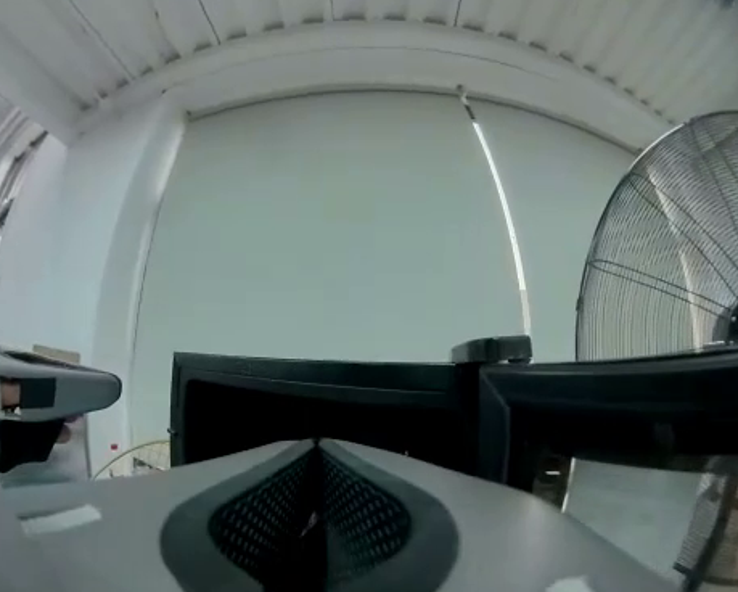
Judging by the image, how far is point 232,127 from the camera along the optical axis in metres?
1.109

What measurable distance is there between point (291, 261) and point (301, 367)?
775 millimetres

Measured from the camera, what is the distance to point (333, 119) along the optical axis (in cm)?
111.2

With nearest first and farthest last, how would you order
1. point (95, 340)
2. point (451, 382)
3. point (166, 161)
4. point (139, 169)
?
1. point (451, 382)
2. point (95, 340)
3. point (139, 169)
4. point (166, 161)

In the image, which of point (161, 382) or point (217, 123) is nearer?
point (161, 382)

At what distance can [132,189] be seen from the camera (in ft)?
2.635

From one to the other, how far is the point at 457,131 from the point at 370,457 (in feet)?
4.720

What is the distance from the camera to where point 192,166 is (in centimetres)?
104.4

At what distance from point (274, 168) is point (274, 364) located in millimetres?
1108

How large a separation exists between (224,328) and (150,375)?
1.518 feet

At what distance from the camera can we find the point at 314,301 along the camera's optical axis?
0.875 metres

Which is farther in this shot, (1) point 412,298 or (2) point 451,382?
(1) point 412,298

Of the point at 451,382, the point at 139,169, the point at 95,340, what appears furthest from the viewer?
the point at 139,169

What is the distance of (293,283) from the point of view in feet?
2.915

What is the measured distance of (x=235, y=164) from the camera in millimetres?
1033

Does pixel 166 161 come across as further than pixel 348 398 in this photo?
Yes

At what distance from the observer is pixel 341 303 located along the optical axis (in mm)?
878

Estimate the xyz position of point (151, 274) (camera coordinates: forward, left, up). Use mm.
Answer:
(890, 1031, 135)

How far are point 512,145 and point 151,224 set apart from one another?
1904mm

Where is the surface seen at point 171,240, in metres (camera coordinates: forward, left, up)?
(0.932, 0.937, 0.299)

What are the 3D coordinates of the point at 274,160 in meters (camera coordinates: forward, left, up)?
(1.038, 0.425, 0.662)

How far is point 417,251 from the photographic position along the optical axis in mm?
937

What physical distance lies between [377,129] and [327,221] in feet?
1.881
